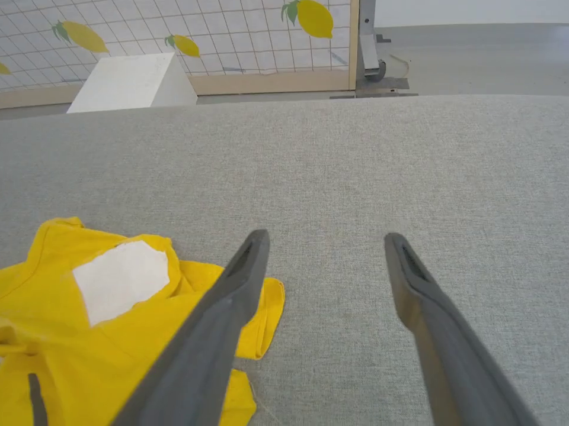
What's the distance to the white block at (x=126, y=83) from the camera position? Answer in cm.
76.0cm.
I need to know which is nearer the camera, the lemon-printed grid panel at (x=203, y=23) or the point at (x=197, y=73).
The lemon-printed grid panel at (x=203, y=23).
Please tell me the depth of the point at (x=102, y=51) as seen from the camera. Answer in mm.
814mm.
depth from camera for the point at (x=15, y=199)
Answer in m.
0.300m.
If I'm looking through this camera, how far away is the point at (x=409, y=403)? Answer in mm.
166mm.
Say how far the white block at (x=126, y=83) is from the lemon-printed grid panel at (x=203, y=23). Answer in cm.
24.2cm.
